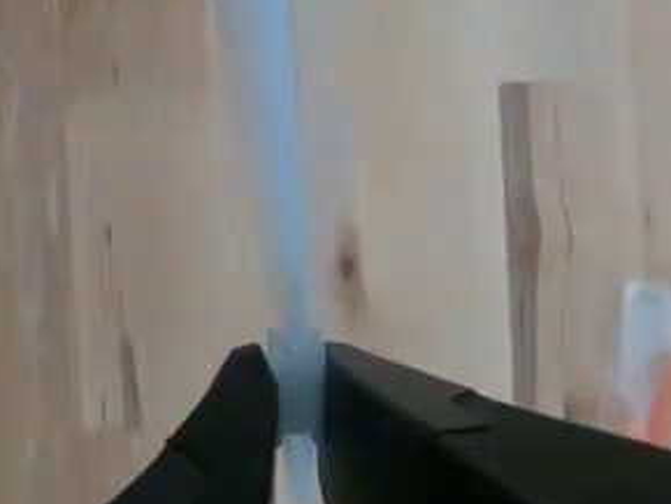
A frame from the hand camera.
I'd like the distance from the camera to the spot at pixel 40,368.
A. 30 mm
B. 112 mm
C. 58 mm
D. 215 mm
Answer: D
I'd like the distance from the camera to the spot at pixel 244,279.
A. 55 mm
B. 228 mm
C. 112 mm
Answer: B
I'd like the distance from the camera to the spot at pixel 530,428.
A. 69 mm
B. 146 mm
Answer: A
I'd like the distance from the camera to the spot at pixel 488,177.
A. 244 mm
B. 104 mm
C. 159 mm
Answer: A
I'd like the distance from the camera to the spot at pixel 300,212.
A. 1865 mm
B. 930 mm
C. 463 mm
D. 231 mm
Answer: D
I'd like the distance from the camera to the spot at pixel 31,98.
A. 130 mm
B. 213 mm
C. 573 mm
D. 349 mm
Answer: B
